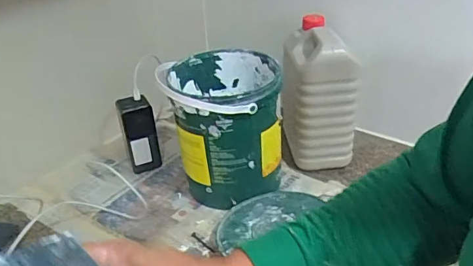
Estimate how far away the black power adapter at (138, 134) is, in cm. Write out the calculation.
Endpoints: (130, 96), (150, 170)
Physical size ≈ 13.6 cm
Apparent size = sqrt((150 - 130)^2 + (170 - 96)^2) = 77 px
Focal length ≈ 450 px
Distance from the camera = focal length * physical size / apparent size = 450 * 13.6 / 77 = 79.5 cm
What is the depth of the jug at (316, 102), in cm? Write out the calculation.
Endpoints: (321, 14), (316, 171)
Physical size ≈ 28.8 cm
Apparent size = sqrt((321 - 316)^2 + (171 - 14)^2) = 157 px
Distance from the camera = focal length * physical size / apparent size = 450 * 28.8 / 157 = 82.5 cm
